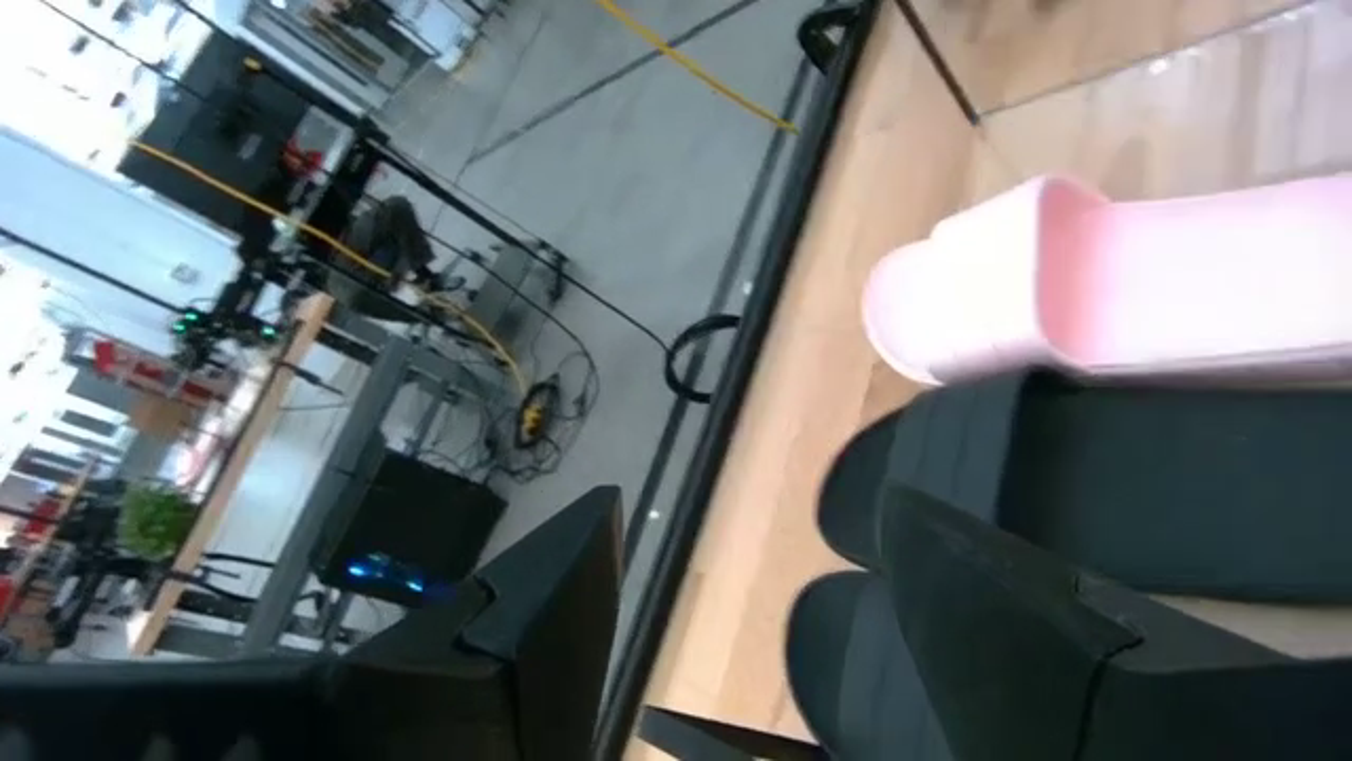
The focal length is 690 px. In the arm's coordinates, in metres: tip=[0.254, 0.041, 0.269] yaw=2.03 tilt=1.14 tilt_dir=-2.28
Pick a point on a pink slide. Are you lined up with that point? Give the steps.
Pink slide: pixel (1186, 286)
Spot straight below the gripper: (1104, 719)
Gap right in the image ≈ 0.087 m
Gap up in the image ≈ 0.156 m
Image right, in the arm's axes = (cos(yaw), sin(yaw)) = (cos(2.03), sin(2.03)) = (-0.443, 0.896)
Image up, in the arm's axes = (-sin(yaw), cos(yaw)) = (-0.896, -0.443)
Move = gap right * image right + gap up * image up = 0.087 * (-0.443, 0.896) + 0.156 * (-0.896, -0.443) = (-0.178, 0.009) m
Target = tip + move = (0.254, 0.041) + (-0.178, 0.009) = (0.076, 0.050) m
Distance to move = sqrt((-0.178)^2 + 0.009^2) = 0.178 m
Lined up (within 0.02 m)? 0.178 >= 0.02, so no
